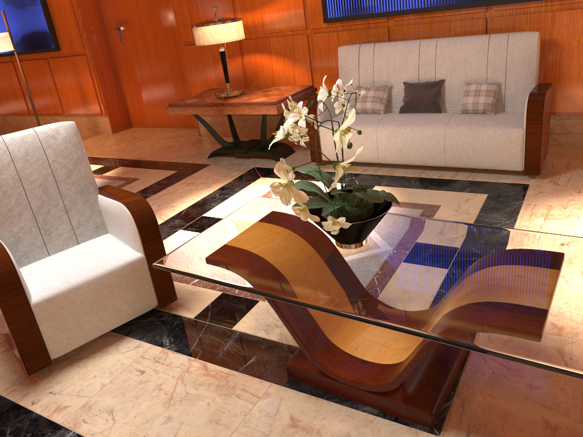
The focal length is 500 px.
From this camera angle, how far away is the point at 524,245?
5.78 ft

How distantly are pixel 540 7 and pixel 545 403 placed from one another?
3081 millimetres

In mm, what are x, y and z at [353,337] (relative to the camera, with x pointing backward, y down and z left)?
(-2019, 558, -247)

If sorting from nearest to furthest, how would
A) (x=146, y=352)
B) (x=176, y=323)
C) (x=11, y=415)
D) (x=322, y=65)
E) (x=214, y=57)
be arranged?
(x=11, y=415), (x=146, y=352), (x=176, y=323), (x=322, y=65), (x=214, y=57)

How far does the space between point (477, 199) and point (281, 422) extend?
2136 mm

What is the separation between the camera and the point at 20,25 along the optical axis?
6689 mm

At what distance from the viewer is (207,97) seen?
4857mm

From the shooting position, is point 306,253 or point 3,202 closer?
point 306,253

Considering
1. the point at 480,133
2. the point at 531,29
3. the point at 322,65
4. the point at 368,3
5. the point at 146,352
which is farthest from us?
the point at 322,65

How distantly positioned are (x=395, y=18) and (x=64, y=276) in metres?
3.35

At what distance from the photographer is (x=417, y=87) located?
402 cm

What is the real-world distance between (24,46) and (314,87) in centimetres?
448

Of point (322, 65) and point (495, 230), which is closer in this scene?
point (495, 230)

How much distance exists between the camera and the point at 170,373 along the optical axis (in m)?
2.13

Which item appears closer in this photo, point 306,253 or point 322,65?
point 306,253

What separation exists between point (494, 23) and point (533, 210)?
1658 mm

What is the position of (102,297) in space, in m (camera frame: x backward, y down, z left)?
(-2.30, 0.45, 0.86)

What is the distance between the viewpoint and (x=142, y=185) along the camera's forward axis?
4549mm

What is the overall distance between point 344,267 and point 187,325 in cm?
102

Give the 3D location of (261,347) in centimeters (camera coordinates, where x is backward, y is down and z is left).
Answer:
(-221, 65, 13)

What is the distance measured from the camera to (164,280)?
8.24ft

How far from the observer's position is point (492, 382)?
1851mm

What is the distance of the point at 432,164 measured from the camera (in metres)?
3.83
